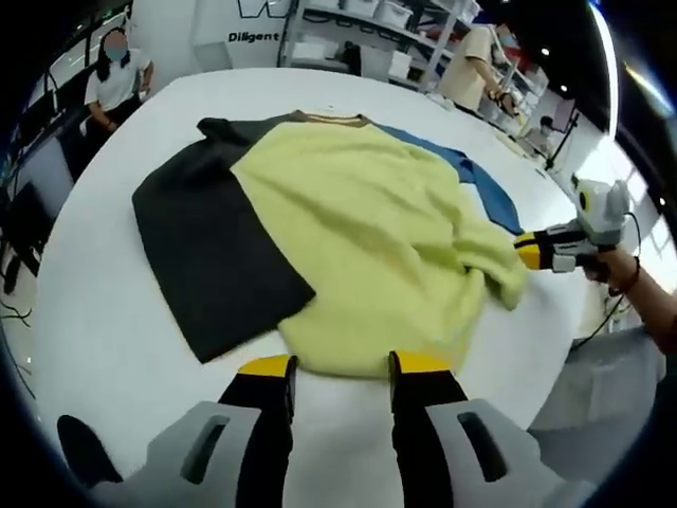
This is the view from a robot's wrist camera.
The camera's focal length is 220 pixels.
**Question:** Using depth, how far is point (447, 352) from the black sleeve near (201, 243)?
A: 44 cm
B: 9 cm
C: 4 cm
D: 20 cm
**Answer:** D

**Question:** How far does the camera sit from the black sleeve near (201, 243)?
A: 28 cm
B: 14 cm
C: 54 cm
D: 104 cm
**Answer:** B

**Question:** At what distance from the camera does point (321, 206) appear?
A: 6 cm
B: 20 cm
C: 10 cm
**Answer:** B

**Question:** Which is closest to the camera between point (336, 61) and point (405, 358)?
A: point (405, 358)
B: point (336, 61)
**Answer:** A

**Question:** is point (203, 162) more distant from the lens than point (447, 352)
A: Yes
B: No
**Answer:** A

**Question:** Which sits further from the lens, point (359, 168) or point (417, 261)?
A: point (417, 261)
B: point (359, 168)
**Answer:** B

